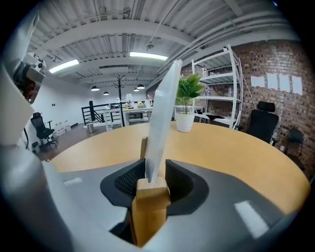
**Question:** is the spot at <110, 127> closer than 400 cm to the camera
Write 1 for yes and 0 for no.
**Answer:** 1

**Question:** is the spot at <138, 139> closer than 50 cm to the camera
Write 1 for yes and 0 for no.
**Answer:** 1

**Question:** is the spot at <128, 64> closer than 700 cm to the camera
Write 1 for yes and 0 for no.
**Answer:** 1

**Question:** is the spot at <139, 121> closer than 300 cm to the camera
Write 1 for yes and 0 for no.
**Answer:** 0

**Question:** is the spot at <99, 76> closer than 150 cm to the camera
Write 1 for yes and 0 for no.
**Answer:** 0

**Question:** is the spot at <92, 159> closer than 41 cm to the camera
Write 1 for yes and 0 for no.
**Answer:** 1

